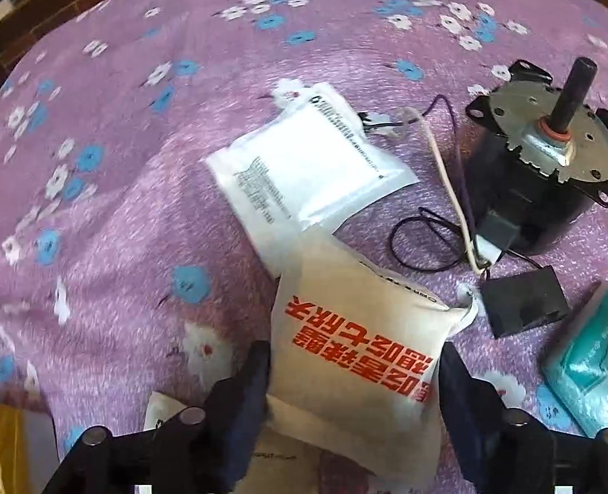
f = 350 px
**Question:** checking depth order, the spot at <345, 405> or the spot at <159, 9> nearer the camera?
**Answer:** the spot at <345, 405>

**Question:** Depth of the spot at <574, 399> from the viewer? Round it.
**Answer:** 9 cm

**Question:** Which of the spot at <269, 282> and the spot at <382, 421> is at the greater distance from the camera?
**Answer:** the spot at <269, 282>

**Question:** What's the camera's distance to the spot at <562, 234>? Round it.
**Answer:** 12 cm

